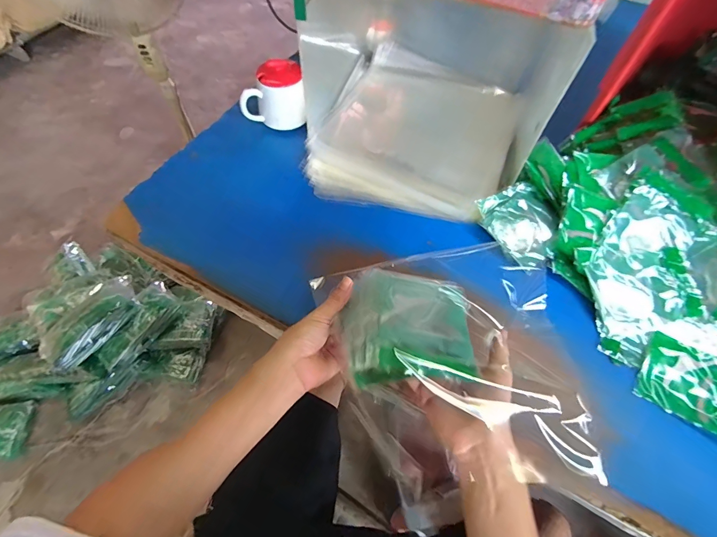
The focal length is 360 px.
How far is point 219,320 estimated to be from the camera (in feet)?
4.18

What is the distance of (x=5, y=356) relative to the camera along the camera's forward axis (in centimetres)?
119.3

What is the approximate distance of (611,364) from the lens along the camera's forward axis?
47.2cm

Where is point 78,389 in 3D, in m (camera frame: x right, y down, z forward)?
(-0.881, 0.380, 1.116)

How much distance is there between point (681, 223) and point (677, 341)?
173 millimetres

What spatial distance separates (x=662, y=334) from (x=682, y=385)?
0.07 metres

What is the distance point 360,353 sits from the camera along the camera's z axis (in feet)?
1.18

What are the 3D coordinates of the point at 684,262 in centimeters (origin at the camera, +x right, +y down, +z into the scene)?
(47.3, -0.9, 51.6)

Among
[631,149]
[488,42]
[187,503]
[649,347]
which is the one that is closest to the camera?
[187,503]

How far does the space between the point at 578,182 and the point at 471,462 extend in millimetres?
442

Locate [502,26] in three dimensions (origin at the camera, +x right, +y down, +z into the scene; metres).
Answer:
(0.266, -0.446, 0.656)

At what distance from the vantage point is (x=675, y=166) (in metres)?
0.56

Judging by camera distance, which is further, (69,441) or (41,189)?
(41,189)

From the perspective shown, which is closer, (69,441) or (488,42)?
(488,42)

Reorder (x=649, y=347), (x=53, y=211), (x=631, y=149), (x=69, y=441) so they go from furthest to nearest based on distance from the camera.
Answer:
(x=53, y=211)
(x=69, y=441)
(x=631, y=149)
(x=649, y=347)

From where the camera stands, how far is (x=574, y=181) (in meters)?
0.54

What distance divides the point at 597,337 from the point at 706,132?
0.44m

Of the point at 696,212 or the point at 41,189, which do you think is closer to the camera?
the point at 696,212

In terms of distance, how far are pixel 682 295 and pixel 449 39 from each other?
1.991 feet

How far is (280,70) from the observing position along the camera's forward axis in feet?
2.05

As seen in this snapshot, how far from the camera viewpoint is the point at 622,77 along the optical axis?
544mm

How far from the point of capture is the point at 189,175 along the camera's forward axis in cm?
64.5

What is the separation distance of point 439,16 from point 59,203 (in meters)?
1.77
